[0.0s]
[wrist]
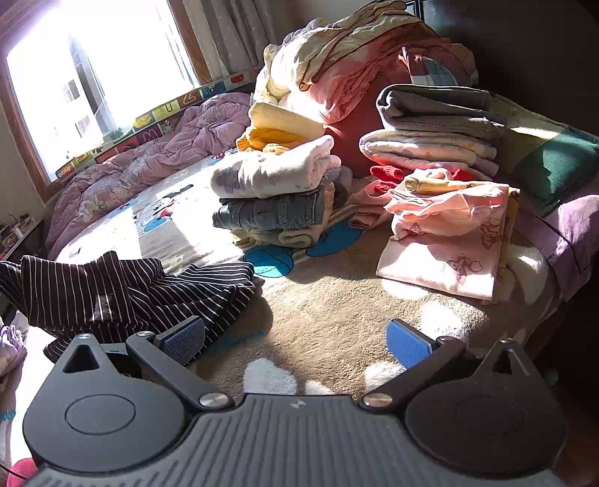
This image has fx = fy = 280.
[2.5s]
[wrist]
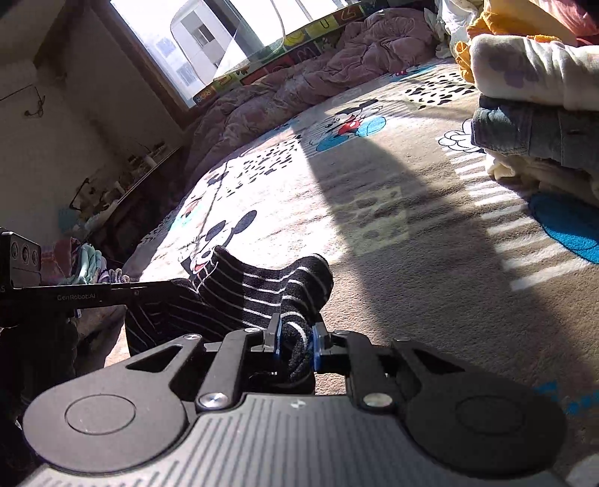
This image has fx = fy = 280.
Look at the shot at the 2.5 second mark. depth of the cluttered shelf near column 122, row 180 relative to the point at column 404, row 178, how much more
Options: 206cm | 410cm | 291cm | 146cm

146cm

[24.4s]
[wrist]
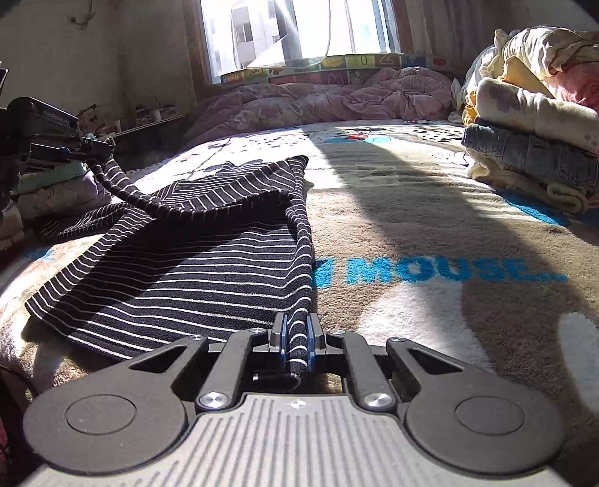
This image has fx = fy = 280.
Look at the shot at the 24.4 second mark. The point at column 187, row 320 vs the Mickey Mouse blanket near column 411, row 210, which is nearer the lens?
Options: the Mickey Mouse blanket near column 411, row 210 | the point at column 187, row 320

the point at column 187, row 320

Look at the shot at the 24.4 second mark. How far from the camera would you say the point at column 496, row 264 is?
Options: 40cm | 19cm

19cm

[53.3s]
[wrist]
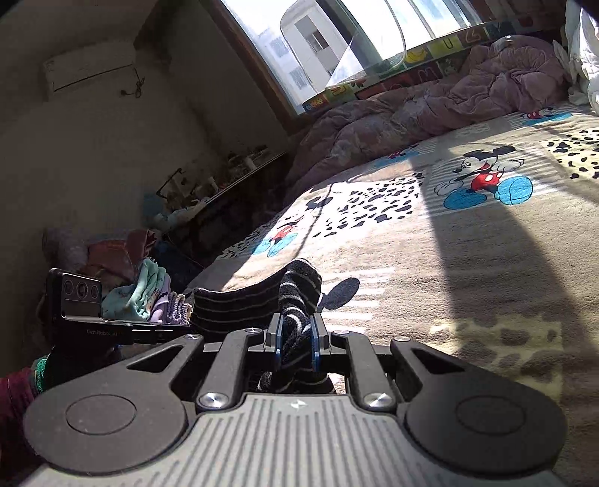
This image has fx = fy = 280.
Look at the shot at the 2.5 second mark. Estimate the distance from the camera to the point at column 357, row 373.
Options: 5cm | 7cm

7cm

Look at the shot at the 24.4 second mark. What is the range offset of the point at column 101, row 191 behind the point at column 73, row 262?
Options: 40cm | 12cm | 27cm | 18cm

27cm

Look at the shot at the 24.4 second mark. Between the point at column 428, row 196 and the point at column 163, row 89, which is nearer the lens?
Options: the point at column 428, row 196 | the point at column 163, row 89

the point at column 428, row 196

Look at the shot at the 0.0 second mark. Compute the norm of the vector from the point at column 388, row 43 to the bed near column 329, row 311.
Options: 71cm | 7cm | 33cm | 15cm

71cm

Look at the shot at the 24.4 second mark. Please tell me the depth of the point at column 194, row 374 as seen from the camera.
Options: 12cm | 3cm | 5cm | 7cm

7cm

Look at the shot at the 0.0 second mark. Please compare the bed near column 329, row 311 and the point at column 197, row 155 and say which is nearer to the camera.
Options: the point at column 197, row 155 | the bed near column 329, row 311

the bed near column 329, row 311

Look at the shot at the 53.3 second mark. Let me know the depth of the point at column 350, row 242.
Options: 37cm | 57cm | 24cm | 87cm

57cm

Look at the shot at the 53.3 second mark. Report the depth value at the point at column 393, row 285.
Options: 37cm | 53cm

37cm

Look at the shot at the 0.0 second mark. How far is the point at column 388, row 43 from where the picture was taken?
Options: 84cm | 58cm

58cm

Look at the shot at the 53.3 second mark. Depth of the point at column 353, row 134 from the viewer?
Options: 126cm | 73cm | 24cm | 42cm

126cm

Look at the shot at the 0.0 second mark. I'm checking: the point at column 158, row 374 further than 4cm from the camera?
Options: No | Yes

Yes

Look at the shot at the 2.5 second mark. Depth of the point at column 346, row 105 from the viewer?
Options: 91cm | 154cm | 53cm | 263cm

91cm

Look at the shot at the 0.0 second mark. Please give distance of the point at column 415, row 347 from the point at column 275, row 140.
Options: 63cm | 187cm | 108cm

63cm

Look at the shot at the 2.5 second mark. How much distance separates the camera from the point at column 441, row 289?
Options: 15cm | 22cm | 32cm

22cm

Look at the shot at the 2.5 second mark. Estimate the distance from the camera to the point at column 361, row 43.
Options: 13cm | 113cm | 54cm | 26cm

113cm

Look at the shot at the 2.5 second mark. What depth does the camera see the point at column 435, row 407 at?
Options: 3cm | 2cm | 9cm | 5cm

5cm

